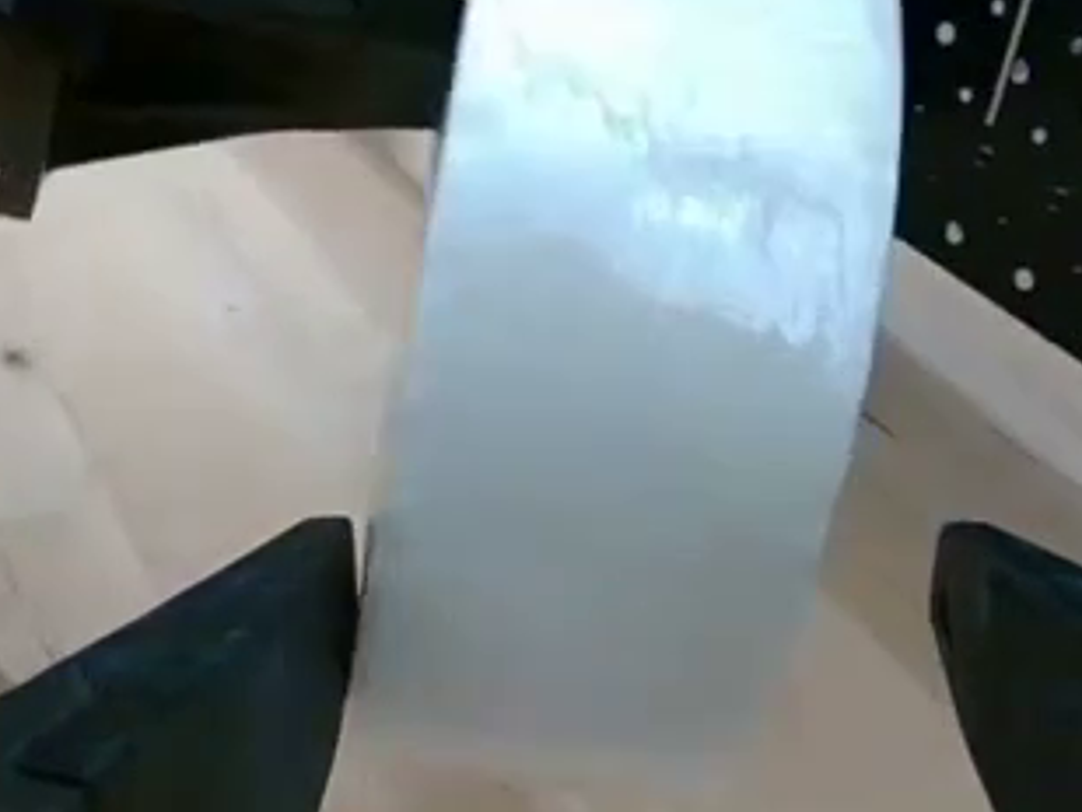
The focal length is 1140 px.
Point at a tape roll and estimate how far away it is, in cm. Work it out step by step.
Pixel: (670, 127)
Opposite edges: (427, 259), (875, 339)
Apparent size = √((875 - 427)² + (339 - 259)²) = 455 px
True size ≈ 3.6 cm
Depth = focal length · true size / apparent size = 1140 · 3.6 / 455 = 9.0 cm
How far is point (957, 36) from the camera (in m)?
0.309
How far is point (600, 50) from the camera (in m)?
0.090
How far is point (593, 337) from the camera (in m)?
0.089
